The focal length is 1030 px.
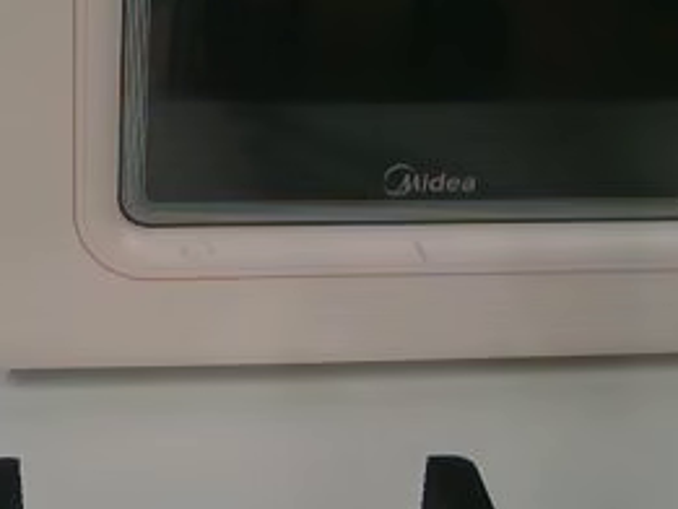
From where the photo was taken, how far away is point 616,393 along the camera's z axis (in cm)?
43.4

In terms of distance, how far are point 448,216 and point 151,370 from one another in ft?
0.426

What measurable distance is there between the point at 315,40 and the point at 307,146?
0.040 metres

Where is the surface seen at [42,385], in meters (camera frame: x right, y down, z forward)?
(-0.115, 0.051, 0.396)

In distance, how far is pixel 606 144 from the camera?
1.303 ft

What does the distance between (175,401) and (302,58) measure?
0.463 feet

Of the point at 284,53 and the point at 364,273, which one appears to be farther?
the point at 364,273

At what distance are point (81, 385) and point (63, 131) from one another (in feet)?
0.370

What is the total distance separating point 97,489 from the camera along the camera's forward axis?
0.354 metres

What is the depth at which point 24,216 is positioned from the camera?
34.6cm

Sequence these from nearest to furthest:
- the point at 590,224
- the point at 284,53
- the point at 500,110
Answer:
the point at 284,53 < the point at 500,110 < the point at 590,224

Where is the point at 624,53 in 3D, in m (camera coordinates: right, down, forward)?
(0.100, -0.072, 0.379)

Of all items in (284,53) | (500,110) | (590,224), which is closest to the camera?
(284,53)

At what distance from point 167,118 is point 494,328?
155mm

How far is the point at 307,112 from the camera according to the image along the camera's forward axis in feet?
1.181

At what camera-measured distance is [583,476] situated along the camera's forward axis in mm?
390

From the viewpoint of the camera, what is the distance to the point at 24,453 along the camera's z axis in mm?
364

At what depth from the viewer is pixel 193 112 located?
13.74 inches

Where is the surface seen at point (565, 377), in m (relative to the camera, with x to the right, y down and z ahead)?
(0.087, 0.048, 0.437)

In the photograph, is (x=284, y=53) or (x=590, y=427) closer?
(x=284, y=53)

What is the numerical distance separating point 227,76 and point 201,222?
0.056 m

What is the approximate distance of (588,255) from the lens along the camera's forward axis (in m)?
0.413
